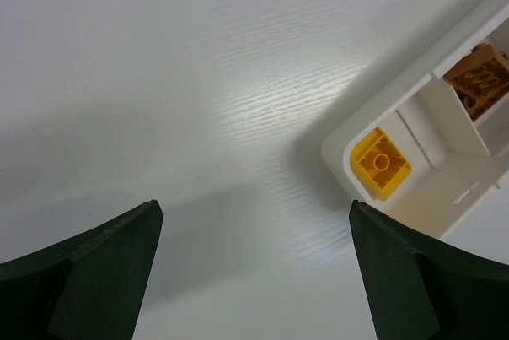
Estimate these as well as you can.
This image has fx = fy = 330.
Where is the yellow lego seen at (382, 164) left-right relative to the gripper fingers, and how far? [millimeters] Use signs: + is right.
+92
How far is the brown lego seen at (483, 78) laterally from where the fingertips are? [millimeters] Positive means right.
+182
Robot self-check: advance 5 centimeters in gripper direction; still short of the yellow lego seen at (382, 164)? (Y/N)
Y
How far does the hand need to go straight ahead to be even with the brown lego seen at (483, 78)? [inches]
5.7
